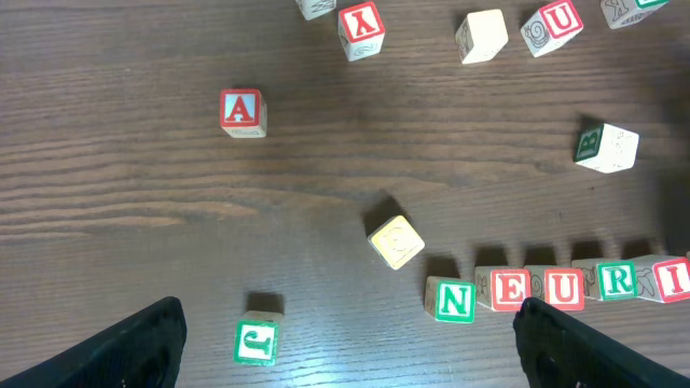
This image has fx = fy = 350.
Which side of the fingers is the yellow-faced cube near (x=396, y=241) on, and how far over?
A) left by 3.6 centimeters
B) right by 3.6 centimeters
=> B) right by 3.6 centimeters
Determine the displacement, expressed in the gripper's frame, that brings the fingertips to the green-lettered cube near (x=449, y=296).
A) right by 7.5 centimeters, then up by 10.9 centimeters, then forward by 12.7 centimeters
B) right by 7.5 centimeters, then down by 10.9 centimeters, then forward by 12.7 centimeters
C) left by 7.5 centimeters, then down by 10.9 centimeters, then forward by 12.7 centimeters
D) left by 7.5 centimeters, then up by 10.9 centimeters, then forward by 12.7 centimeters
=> B) right by 7.5 centimeters, then down by 10.9 centimeters, then forward by 12.7 centimeters
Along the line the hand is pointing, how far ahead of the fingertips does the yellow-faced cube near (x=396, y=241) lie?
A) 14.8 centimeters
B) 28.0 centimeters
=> A) 14.8 centimeters
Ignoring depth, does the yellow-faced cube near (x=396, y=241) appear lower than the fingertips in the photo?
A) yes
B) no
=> B) no
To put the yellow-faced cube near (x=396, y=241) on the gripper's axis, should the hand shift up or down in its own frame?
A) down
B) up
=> A) down
